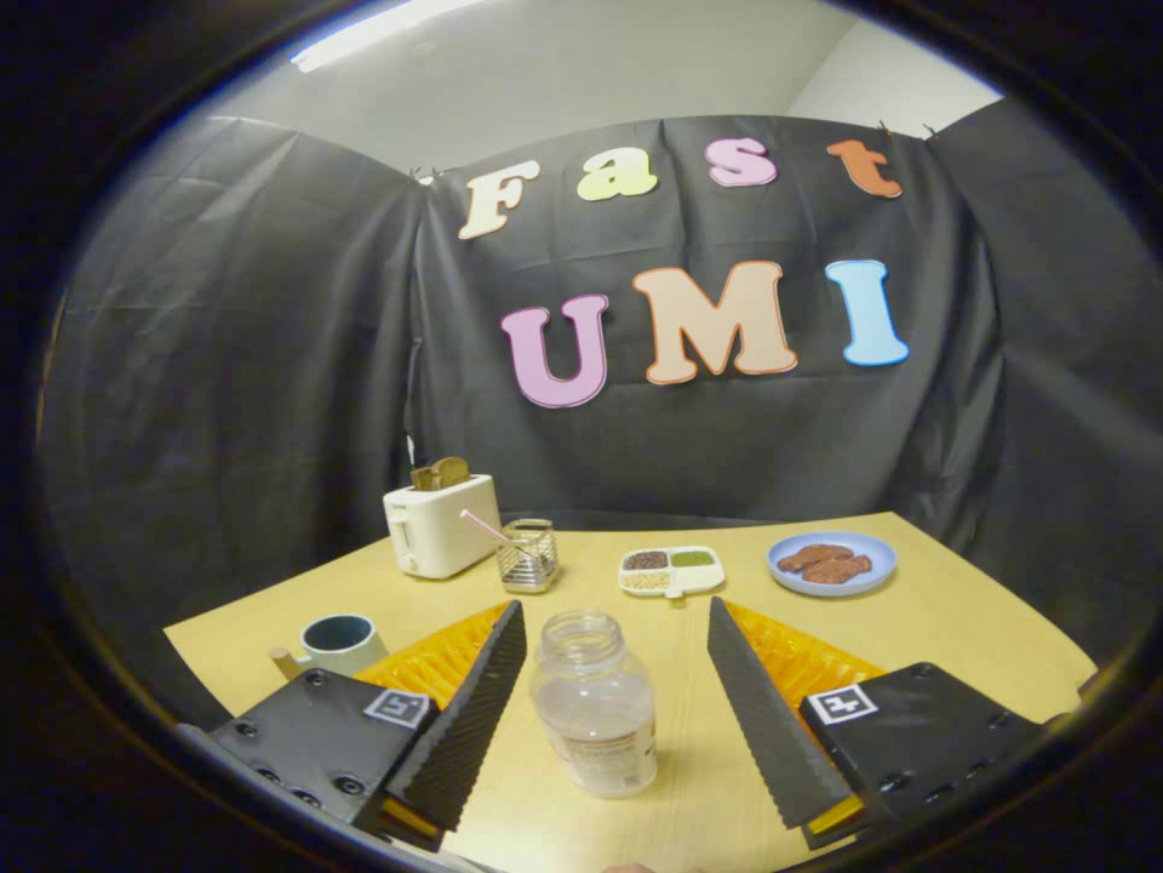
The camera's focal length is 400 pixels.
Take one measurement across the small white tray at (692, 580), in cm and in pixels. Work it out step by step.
Actual span: about 14.9 cm
Edge pixels: (619, 576), (723, 570)
Span in pixels = sqrt((723 - 619)^2 + (576 - 570)^2) = 104 px
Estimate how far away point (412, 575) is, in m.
0.600
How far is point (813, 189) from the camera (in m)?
0.719
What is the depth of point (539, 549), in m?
0.536
